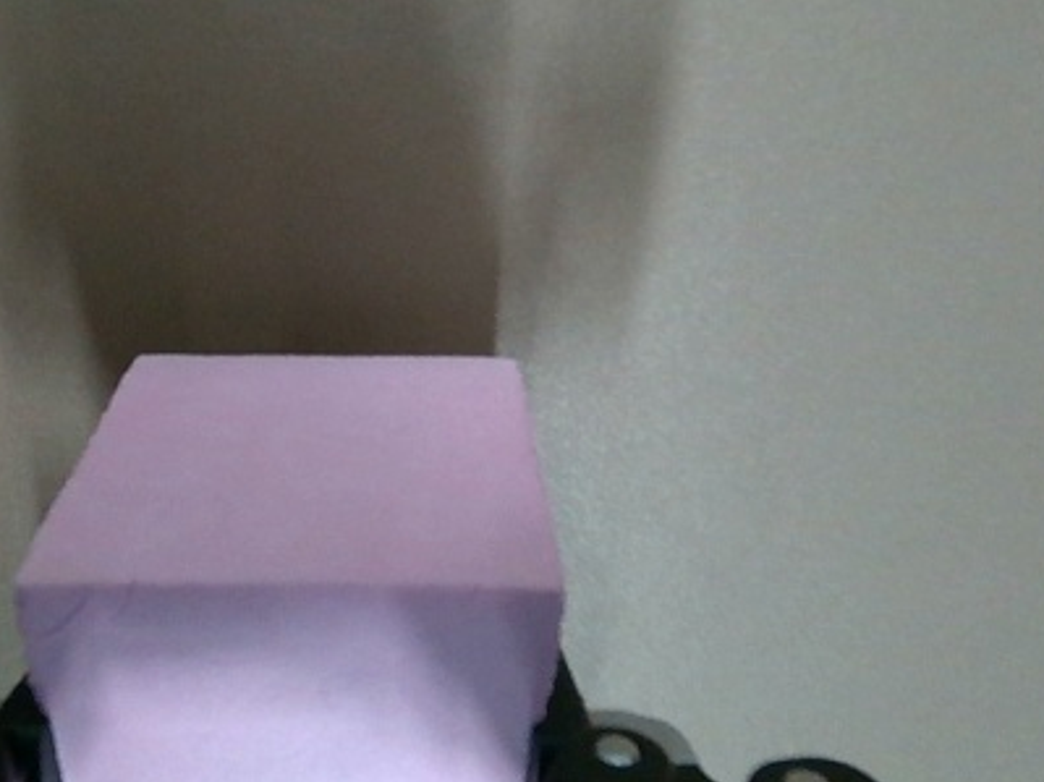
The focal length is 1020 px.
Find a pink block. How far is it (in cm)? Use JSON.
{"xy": [291, 576], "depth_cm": 11.3}
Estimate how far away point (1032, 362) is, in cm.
17.9
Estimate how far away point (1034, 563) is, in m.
0.195
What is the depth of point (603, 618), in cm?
20.3
